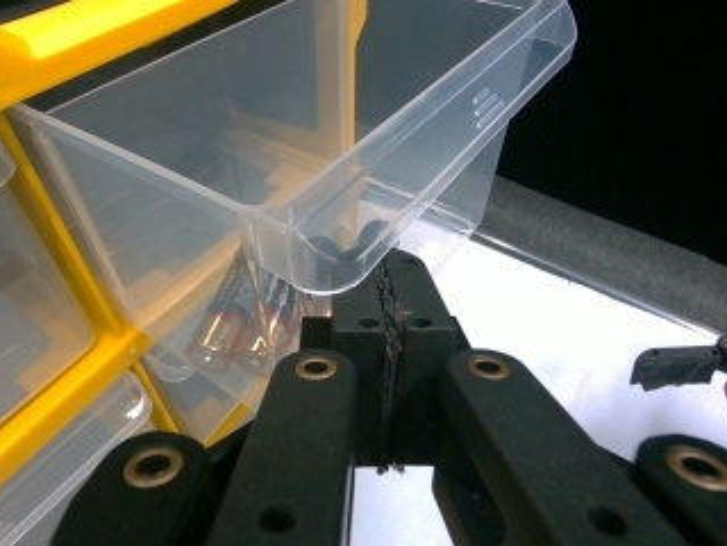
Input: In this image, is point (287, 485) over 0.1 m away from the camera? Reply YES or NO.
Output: NO.
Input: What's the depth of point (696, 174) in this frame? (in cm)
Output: Looks like 108.8 cm.
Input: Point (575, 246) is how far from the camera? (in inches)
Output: Roughly 52.7 in from the viewpoint.
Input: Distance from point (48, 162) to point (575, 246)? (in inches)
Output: It's about 54.5 in.
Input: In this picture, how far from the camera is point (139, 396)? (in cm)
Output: About 16.8 cm.
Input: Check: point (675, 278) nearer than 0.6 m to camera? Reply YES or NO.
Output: NO.
